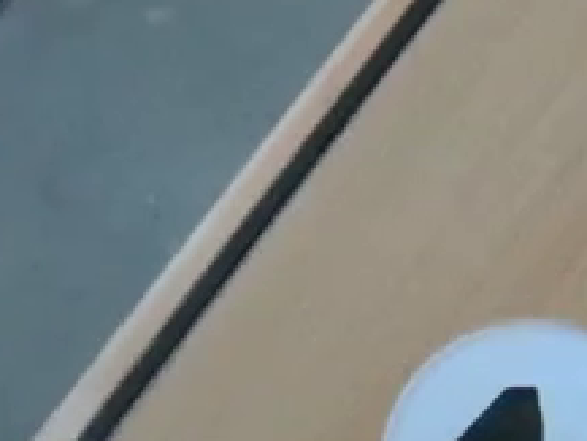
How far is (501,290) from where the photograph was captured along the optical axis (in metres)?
0.197

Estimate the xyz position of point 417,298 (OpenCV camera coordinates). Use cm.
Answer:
(2.9, 1.8, 20.4)

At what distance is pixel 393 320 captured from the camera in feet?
0.669

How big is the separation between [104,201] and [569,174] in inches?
45.36

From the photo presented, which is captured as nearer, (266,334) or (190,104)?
(266,334)

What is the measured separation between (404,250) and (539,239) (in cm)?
3.2

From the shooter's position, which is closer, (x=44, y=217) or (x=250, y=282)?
(x=250, y=282)

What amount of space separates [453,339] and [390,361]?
0.015 m

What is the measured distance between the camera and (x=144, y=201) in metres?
1.285

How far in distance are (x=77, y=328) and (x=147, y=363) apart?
40.95 inches

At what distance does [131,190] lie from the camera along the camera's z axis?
1298 mm

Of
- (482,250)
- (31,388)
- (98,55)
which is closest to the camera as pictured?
(482,250)

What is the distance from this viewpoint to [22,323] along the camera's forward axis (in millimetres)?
1291

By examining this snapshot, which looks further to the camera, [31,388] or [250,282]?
[31,388]

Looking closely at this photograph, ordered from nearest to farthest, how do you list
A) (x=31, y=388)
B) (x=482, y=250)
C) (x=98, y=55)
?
1. (x=482, y=250)
2. (x=31, y=388)
3. (x=98, y=55)

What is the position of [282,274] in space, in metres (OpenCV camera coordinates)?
(-0.002, 0.013, 0.218)

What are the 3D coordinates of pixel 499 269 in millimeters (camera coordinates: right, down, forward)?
(48, 11, 199)

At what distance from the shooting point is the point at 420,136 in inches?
8.50

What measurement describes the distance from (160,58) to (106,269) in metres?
0.316

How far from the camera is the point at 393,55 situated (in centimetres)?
25.0

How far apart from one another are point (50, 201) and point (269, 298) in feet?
3.833

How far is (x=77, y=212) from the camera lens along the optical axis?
1319 mm

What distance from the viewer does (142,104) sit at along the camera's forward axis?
1337mm
